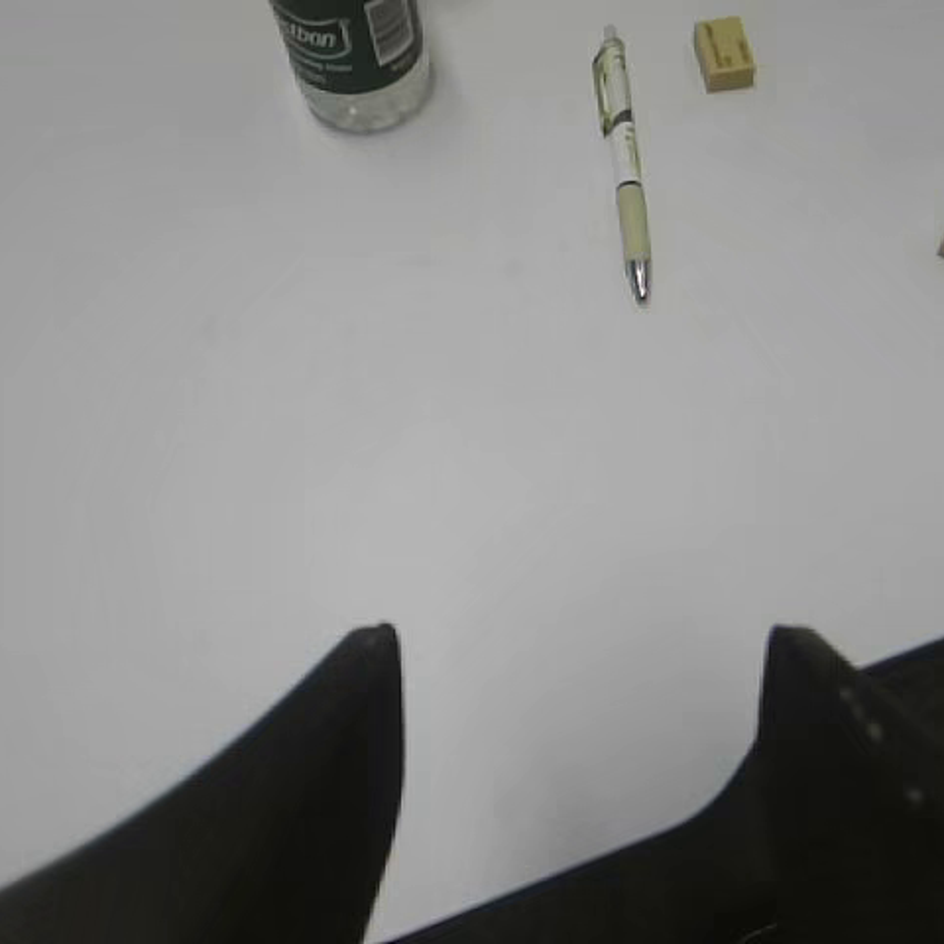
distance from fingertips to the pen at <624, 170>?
The gap is 32.4 cm.
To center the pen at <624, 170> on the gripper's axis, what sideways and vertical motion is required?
It's 2.4 cm right and 3.1 cm up in the gripper's frame.
